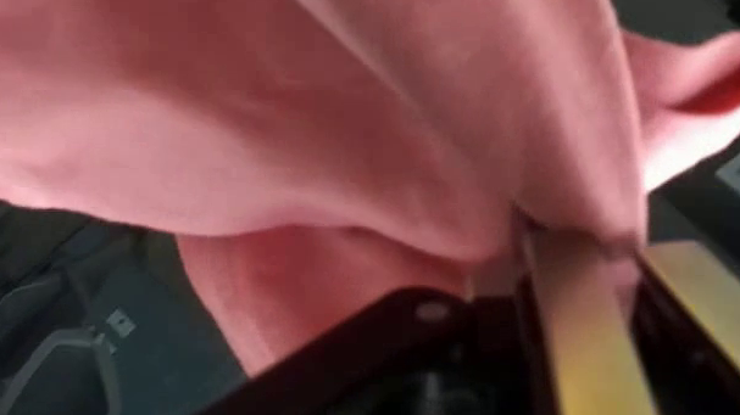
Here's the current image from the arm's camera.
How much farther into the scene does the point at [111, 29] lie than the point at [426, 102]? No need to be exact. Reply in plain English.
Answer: The point at [111, 29] is 30 mm farther back.
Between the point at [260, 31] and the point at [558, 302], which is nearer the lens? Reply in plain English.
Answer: That's the point at [558, 302].
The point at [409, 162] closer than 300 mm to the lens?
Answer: Yes.
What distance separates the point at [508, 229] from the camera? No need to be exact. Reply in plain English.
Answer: Approximately 137 mm.
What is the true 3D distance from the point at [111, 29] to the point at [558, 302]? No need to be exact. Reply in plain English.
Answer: I'd say 95 mm.
